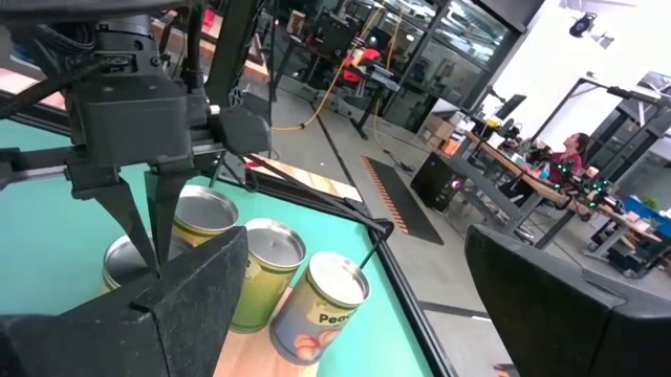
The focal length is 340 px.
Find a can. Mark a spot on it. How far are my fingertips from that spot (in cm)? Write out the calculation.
Where the fingertips would meet: pixel (368, 245), depth ≈ 10.9 cm
Can: pixel (331, 289), depth ≈ 31.9 cm
Ahead = object depth - fingertip depth = 31.9 - 10.9 = 21.0 cm
Right of the fingertips ≈ -1.4 cm
Down from the fingertips ≈ 7.7 cm
Distance = √(ahead² + right² + down²) = √(21.0² + (-1.4)² + 7.7²) = 22.4 cm
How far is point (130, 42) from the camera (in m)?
0.204
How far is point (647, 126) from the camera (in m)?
3.792
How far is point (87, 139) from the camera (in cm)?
15.7
